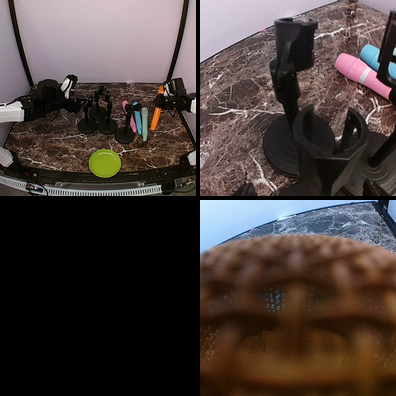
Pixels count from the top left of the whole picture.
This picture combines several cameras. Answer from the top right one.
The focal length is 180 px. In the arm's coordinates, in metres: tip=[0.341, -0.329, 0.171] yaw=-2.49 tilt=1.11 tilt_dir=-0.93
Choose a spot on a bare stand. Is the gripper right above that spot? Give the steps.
Bare stand: pixel (322, 165)
Going straight down, the gripper lands at: (309, 192)
Gap right in the image ≈ 0.006 m
Gap up in the image ≈ 0.008 m
Image right, in the arm's axes = (cos(yaw), sin(yaw)) = (cos(-2.49), sin(-2.49)) = (-0.795, -0.606)
Image up, in the arm's axes = (-sin(yaw), cos(yaw)) = (0.606, -0.795)
Move = gap right × image right + gap up × image up = 0.006 × (-0.795, -0.606) + 0.008 × (0.606, -0.795) = (0.000, -0.010) m
Target = tip + move = (0.341, -0.329) + (0.000, -0.010) = (0.341, -0.339) m
Length of the move = √(0.000² + (-0.010)²) = 0.010 m
Lined up (within 0.02 m)? 0.010 < 0.02, so yes
